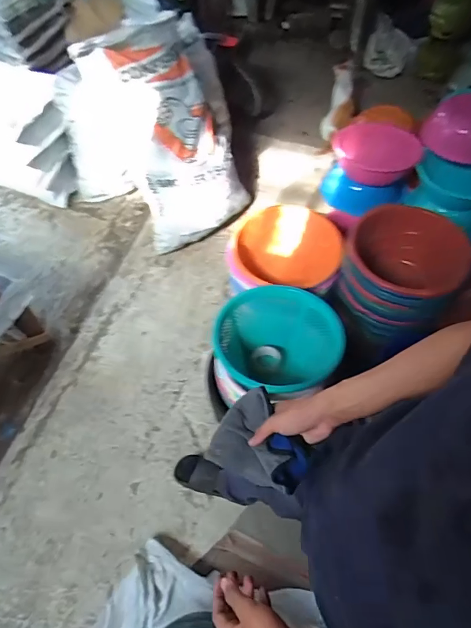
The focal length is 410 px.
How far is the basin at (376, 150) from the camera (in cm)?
168.7
